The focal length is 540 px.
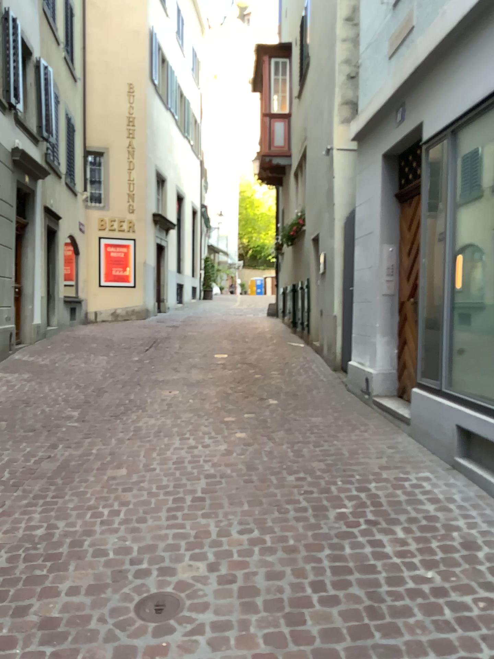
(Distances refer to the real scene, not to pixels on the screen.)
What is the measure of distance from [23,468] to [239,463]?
1.47 metres

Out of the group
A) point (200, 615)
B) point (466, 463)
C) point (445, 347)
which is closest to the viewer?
point (200, 615)

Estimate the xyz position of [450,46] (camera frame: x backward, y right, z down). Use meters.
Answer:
(-3.75, 1.41, -1.90)

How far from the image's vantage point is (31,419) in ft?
15.7

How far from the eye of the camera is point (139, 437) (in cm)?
435

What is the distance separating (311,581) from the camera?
7.58ft

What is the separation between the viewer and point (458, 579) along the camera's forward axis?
2.30 meters

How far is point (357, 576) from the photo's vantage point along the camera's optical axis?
233 centimetres

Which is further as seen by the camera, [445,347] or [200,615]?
[445,347]

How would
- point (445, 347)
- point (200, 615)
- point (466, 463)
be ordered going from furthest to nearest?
point (445, 347) → point (466, 463) → point (200, 615)

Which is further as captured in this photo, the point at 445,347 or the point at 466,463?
the point at 445,347

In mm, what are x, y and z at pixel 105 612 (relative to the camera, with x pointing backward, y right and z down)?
(-2139, -552, 1140)

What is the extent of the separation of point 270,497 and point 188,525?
1.83 feet

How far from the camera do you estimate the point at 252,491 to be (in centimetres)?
326

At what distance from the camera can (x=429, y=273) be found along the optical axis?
405 cm

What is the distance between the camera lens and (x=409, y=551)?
2.53m

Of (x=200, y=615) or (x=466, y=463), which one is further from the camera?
(x=466, y=463)

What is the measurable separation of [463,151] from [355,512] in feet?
7.85

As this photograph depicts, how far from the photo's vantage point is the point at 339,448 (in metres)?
4.02

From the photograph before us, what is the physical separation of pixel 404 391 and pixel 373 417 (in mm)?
359

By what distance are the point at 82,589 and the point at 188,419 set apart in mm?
2600

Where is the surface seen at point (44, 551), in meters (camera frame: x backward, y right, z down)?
(-2.63, -0.98, 1.10)

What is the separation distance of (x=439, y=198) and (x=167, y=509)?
9.15 ft
